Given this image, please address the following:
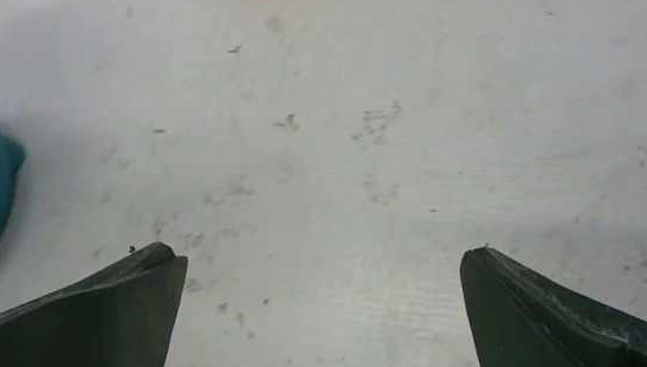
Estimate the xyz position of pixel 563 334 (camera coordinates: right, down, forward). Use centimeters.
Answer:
(4.1, 2.6, 8.6)

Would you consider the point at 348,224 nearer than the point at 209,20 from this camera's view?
Yes

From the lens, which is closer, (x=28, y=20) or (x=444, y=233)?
(x=444, y=233)

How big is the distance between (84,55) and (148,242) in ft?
0.775

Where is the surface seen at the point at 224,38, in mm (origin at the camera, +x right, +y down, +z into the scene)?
(-83, -122, 435)

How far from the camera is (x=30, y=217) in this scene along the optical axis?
0.462 meters

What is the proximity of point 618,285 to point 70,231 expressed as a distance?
0.403 metres

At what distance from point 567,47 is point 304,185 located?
0.602ft

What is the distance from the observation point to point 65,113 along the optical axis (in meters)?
0.495

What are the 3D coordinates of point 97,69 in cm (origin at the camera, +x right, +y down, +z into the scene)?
(-21.7, -11.0, 49.7)

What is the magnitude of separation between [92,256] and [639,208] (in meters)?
0.381

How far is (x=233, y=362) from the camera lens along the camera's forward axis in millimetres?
325

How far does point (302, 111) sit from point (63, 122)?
0.261 metres

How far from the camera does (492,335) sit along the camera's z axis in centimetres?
12.3

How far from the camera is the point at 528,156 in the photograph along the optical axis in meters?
0.291

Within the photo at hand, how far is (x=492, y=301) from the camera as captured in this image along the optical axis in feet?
0.404

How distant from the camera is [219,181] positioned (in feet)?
1.254

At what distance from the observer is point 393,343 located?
28.6 centimetres

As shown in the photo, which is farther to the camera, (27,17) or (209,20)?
(27,17)

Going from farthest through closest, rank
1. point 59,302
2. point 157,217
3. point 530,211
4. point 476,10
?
point 157,217 > point 476,10 > point 530,211 > point 59,302

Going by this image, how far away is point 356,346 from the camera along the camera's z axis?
0.295 metres

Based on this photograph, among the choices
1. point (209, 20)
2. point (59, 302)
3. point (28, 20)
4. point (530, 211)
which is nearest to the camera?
point (59, 302)

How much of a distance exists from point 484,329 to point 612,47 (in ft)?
0.773
